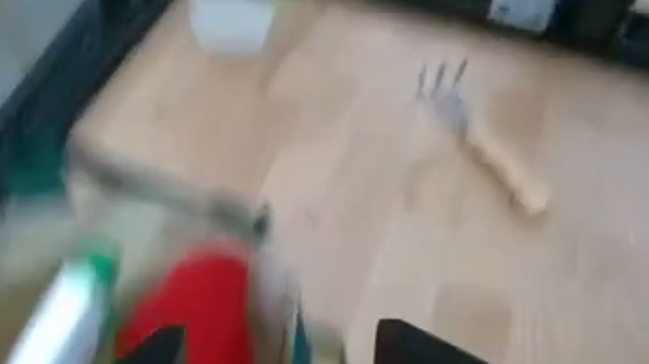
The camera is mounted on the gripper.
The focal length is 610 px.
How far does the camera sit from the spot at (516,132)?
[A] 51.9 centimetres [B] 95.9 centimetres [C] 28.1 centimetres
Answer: [A] 51.9 centimetres
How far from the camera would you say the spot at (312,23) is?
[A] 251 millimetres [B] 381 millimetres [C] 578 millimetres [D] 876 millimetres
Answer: [C] 578 millimetres
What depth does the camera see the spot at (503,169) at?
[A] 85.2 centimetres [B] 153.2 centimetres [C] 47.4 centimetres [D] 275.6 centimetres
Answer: [C] 47.4 centimetres
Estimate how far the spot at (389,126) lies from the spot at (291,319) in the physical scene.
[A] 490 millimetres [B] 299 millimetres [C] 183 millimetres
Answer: [B] 299 millimetres
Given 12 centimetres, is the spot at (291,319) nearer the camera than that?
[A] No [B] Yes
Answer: [A] No
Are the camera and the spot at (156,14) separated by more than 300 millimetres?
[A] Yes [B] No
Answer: [A] Yes
